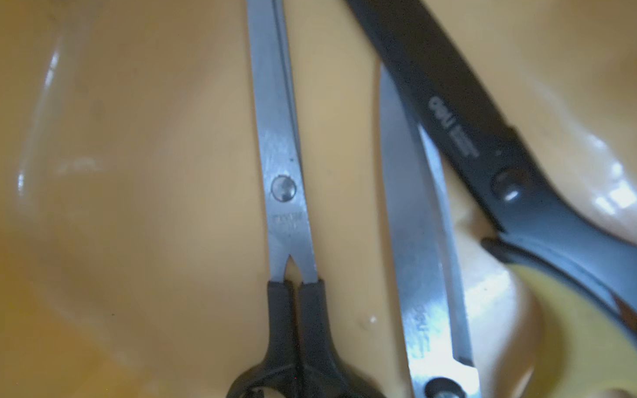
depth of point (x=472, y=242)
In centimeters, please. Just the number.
8.0
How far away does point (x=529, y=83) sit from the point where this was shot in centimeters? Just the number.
7.1
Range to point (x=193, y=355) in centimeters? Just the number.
9.5
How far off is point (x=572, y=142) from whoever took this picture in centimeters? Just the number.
7.1
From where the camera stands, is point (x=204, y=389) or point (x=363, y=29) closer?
point (x=363, y=29)
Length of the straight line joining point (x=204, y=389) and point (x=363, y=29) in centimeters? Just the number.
11.7
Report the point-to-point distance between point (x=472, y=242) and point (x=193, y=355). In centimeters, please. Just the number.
9.4
